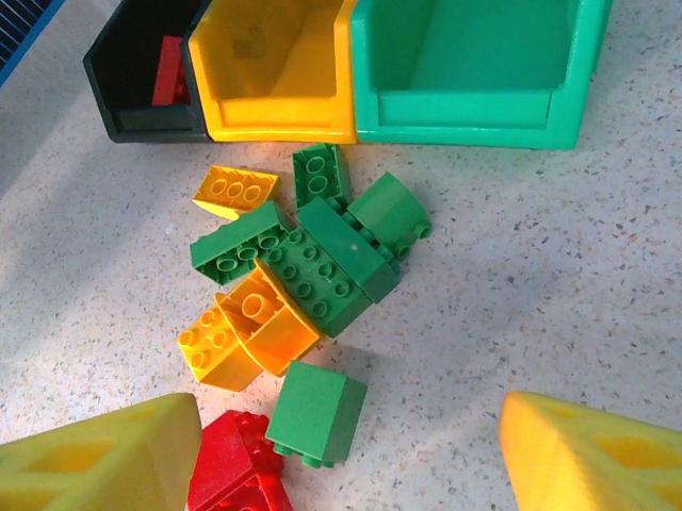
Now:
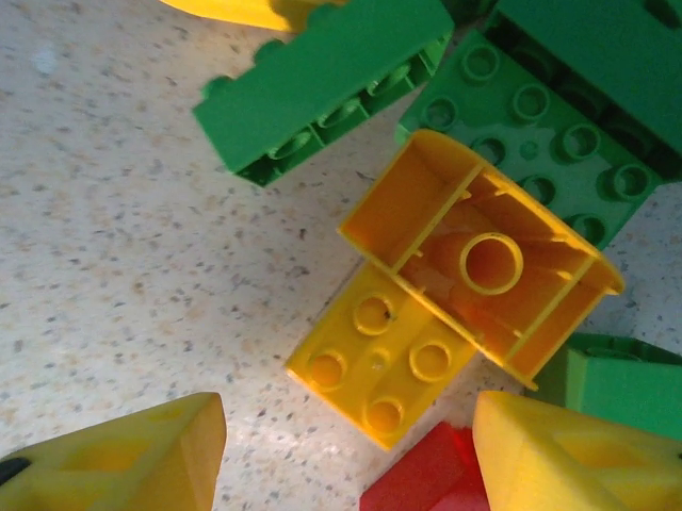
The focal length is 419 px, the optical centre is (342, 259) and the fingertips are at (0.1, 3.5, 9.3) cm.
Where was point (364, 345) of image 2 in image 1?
[201, 330]
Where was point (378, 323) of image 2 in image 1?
[207, 322]
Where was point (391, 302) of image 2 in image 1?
[214, 315]
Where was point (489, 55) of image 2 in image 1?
[298, 234]
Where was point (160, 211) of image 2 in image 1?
[182, 291]
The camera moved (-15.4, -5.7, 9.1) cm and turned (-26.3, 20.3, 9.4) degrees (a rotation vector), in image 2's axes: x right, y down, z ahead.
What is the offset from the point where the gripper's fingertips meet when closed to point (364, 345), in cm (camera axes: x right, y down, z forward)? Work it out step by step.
In image 1: (201, 330)
Lens distortion: small
Corrected for the turn = (201, 330) rotated by (26.3, -20.3, -9.4) degrees = (-2, 169)
Disparity in x = -2 - 364 = -366 px
Pixels from centre = -2 - 342 = -344 px
Depth = (focal length · move right - pixels from centre · move ahead) / disparity = (419 · (-15.4) - (-344) · 9.1) / (-366) = (-6452.6 - (-3130.4)) / (-366) = -3322.2 / (-366) = 9.1 cm
Right of the camera = (x - centre x) · depth / focal length = (364 - 342) · 9.1 / 419 = 0.5 cm
Down from the camera = (y - centre y) · depth / focal length = (345 - 259) · 9.1 / 419 = 1.9 cm
Offset = (right, down, depth) - fingertips = (0.5, 1.9, 9.1) - (0.1, 3.5, 9.3) = (0.4, -1.6, -0.2) cm
Between the fingers? maybe
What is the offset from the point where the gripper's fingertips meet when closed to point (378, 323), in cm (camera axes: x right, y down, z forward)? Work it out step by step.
In image 1: (207, 322)
Lens distortion: small
Corrected for the turn = (207, 322) rotated by (26.3, -20.3, -9.4) degrees = (2, 158)
Disparity in x = 2 - 378 = -376 px
Pixels from centre = 2 - 342 = -340 px
Depth = (focal length · move right - pixels from centre · move ahead) / disparity = (419 · (-15.4) - (-340) · 9.1) / (-376) = (-6452.6 - (-3094)) / (-376) = -3358.6 / (-376) = 8.9 cm
Right of the camera = (x - centre x) · depth / focal length = (378 - 342) · 8.9 / 419 = 0.8 cm
Down from the camera = (y - centre y) · depth / focal length = (323 - 259) · 8.9 / 419 = 1.4 cm
Offset = (right, down, depth) - fingertips = (0.8, 1.4, 8.9) - (0.1, 3.5, 9.3) = (0.7, -2.1, -0.4) cm
Between the fingers? no
